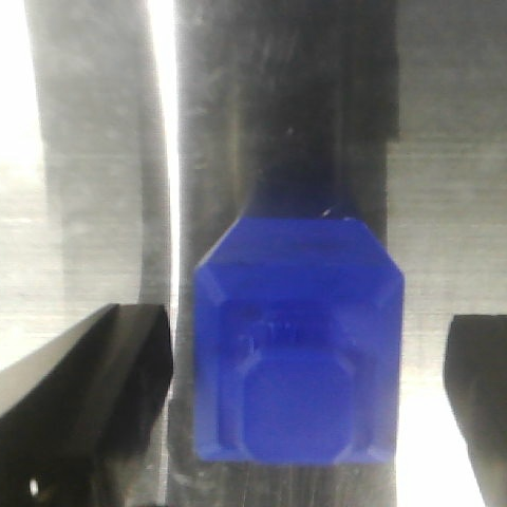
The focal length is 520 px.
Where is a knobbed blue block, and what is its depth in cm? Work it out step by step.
Position in the image: (299, 296)
Edge pixels: (195, 338), (399, 342)
Size in the image = sqrt((399 - 195)**2 + (342 - 338)**2) = 204 px
Physical size ~ 4.2 cm
Depth = focal length * physical size / size in the image = 520 * 4.2 / 204 = 10.7 cm
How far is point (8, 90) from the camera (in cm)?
16.7
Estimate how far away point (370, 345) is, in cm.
10.5
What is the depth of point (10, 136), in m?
0.169
